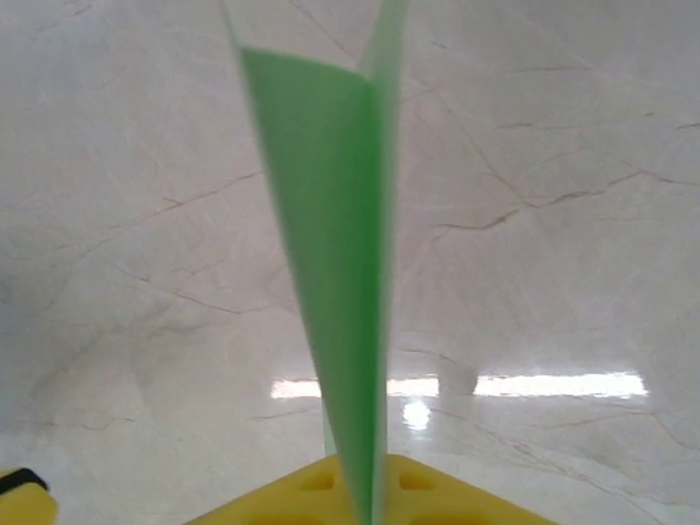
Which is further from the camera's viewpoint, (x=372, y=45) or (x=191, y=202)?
(x=191, y=202)

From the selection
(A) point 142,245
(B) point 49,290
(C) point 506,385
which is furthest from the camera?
(B) point 49,290

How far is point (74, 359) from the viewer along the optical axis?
0.263 meters

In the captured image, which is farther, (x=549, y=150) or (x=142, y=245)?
(x=142, y=245)

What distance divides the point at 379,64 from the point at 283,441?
0.532 ft

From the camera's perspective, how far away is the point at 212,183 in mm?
216

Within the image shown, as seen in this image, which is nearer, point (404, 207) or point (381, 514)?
point (381, 514)

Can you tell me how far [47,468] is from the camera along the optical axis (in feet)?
0.957

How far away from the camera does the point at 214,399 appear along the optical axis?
246 millimetres

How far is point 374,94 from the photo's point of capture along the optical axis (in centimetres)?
18.9

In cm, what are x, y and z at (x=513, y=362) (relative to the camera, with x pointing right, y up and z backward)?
(6.1, -3.7, -20.1)

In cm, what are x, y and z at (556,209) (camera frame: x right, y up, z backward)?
(6.9, 1.8, -18.2)

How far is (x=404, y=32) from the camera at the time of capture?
0.180 meters

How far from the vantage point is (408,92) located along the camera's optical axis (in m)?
0.185

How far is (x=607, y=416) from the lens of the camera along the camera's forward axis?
0.196 metres

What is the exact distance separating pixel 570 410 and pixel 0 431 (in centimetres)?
29.0

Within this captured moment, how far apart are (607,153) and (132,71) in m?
0.175

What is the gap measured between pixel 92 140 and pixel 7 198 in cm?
5.7

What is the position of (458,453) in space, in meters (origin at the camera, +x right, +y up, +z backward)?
(0.044, -0.078, -0.218)

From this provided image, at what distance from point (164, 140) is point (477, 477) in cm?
18.5

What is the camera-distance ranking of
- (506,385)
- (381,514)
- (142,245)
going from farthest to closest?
(142,245) > (506,385) > (381,514)

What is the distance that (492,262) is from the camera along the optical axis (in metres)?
0.193

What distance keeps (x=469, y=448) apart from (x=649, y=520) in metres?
0.073
